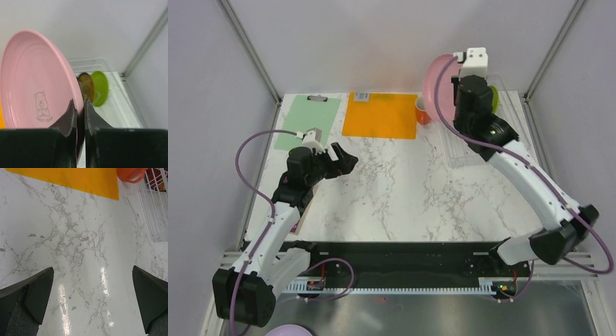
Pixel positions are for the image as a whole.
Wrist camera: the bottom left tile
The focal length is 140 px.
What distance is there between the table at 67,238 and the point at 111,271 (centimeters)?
Close to 15.0 centimetres.

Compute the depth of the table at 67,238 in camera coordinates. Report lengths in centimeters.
Maybe 33.2 centimetres.

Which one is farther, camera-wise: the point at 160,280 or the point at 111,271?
The point at 111,271 sits farther back.

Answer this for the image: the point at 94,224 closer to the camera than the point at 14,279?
no

